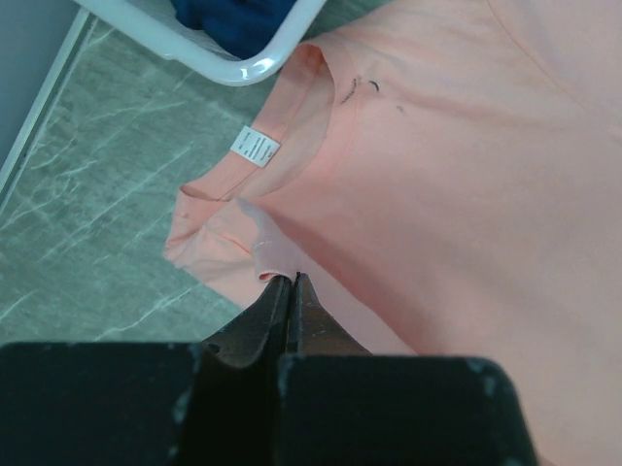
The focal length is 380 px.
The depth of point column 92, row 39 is 339mm.
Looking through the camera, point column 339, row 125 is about 323mm away.
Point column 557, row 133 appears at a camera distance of 303mm.
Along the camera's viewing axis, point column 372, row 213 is 328mm out.
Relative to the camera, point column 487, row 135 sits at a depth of 310mm.
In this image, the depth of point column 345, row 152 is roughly 325mm.
